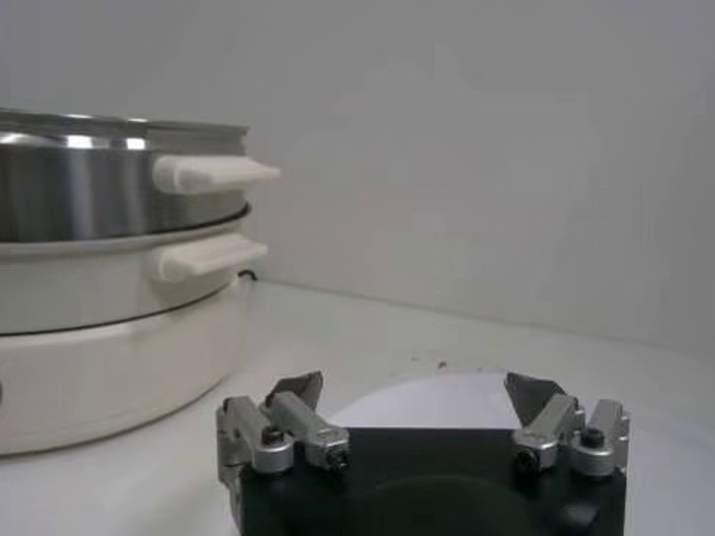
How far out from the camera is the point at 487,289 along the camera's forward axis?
0.617 meters

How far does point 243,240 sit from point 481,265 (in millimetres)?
331

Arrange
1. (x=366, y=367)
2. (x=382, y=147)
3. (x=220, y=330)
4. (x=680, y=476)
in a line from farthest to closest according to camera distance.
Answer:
(x=382, y=147)
(x=366, y=367)
(x=220, y=330)
(x=680, y=476)

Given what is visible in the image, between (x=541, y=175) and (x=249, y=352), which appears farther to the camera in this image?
(x=541, y=175)

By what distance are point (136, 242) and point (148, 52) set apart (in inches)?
20.78

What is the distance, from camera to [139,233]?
0.325 m

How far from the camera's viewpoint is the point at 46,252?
0.979ft

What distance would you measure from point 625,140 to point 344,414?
429mm

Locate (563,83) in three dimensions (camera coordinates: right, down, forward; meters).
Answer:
(0.232, -0.208, 0.532)

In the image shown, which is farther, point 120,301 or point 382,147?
point 382,147

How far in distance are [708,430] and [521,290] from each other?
0.254 metres

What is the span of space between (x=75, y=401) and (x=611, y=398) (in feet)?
1.438

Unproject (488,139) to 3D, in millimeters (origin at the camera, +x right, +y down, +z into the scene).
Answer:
(158, -154, 577)

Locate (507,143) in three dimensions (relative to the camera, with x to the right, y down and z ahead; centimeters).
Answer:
(17.9, -14.8, 56.9)

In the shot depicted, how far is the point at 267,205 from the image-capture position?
0.710 m

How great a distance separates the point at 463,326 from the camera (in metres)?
0.595

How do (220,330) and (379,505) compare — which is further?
(220,330)

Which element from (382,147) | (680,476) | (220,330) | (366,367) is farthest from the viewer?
(382,147)

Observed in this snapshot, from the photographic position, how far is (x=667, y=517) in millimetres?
287

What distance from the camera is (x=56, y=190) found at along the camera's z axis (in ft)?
0.964

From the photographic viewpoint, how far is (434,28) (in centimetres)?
57.5

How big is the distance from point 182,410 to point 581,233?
0.462 metres

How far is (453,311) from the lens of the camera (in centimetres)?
63.8
